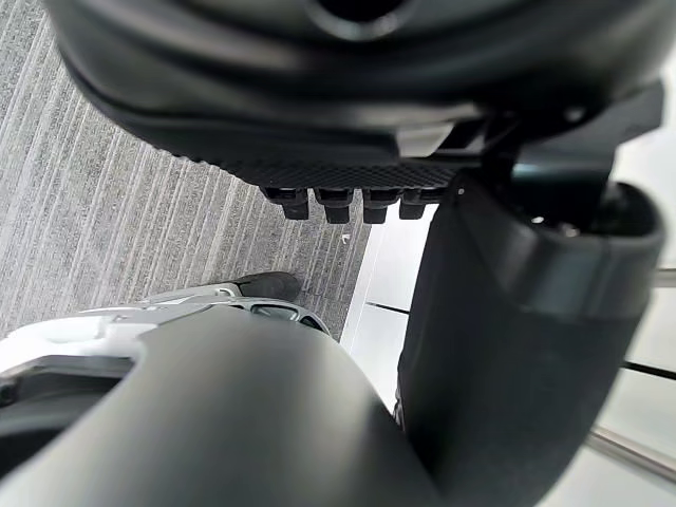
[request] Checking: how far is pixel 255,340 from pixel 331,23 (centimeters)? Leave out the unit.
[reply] 6.5
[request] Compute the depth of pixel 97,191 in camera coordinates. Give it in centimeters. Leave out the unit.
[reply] 51.4
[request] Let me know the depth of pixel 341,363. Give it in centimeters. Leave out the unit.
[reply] 8.1
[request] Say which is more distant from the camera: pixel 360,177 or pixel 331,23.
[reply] pixel 360,177
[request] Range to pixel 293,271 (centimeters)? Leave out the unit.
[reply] 59.9
